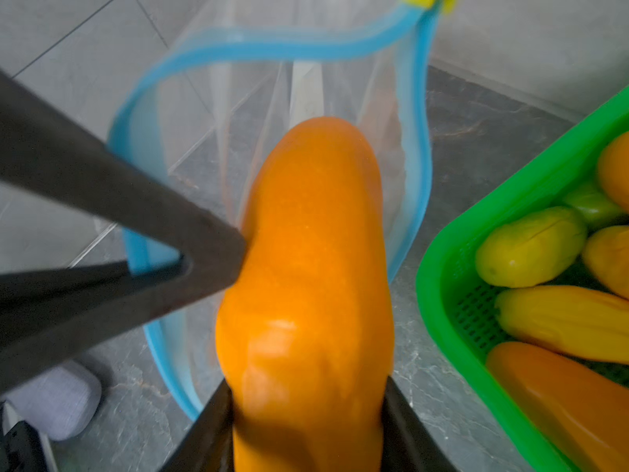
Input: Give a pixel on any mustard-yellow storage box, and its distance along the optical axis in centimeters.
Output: I can't see the mustard-yellow storage box here.
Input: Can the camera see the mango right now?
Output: Yes
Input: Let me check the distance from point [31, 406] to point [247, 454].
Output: About 41.1 cm apart.
